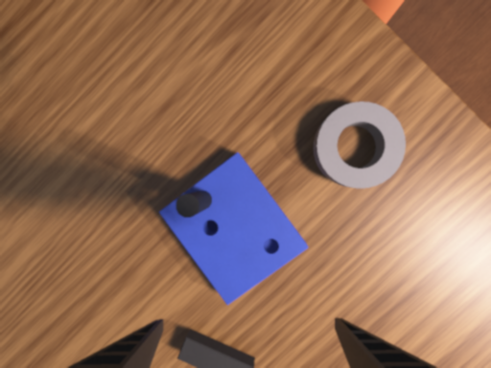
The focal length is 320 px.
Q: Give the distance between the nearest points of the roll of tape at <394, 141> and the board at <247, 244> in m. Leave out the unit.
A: 0.041
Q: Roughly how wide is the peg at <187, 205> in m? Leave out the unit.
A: 0.014
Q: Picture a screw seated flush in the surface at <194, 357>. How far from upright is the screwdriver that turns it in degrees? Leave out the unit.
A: 0
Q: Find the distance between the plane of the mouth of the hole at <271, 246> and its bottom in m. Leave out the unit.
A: 0.008
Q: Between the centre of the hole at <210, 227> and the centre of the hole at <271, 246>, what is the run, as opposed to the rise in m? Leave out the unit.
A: 0.045
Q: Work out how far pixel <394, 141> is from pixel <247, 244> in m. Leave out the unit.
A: 0.123
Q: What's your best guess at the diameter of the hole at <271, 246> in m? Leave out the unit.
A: 0.011
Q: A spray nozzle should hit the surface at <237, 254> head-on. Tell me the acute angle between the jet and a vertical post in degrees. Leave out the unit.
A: 0
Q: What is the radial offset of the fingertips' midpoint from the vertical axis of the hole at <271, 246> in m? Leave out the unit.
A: 0.011
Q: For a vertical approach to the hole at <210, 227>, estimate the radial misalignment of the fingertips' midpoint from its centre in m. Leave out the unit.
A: 0.039
